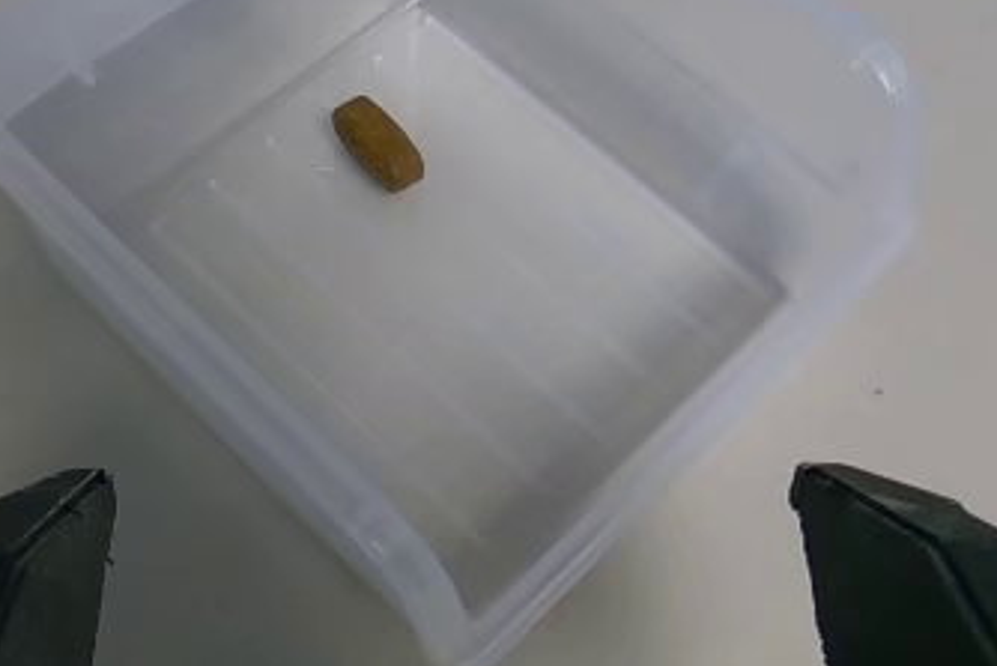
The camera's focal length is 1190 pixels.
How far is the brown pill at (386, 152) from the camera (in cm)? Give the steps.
Physical size ≈ 2.0 cm
Edges: (339, 105), (417, 183)
Size in pixels = sqrt((417 - 339)^2 + (183 - 105)^2) = 110 px
Distance from the camera = focal length * physical size / size in pixels = 1190 * 2.0 / 110 = 21.6 cm
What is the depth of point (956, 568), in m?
0.096
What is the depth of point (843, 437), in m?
0.188
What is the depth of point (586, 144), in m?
0.213
